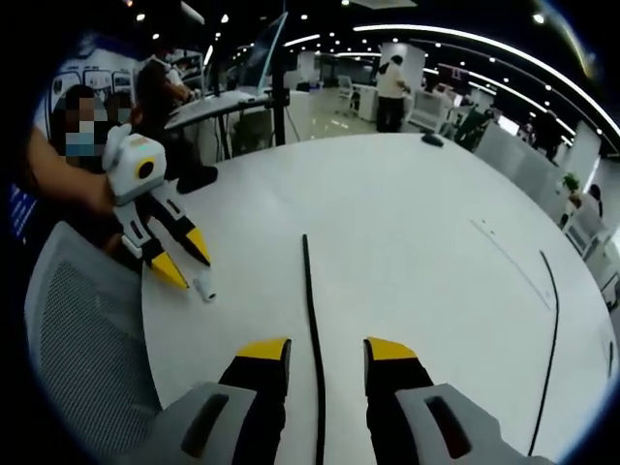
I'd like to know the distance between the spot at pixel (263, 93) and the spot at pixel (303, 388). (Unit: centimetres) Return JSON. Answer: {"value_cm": 56.7}
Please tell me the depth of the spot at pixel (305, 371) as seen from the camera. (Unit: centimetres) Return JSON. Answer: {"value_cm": 16.6}
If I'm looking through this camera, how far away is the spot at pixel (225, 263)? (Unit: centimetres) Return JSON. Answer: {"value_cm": 24.9}
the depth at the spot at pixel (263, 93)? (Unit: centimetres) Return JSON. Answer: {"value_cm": 39.6}
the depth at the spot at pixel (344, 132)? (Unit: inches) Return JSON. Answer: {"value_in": 118.0}
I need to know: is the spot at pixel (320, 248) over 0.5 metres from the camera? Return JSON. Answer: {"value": false}
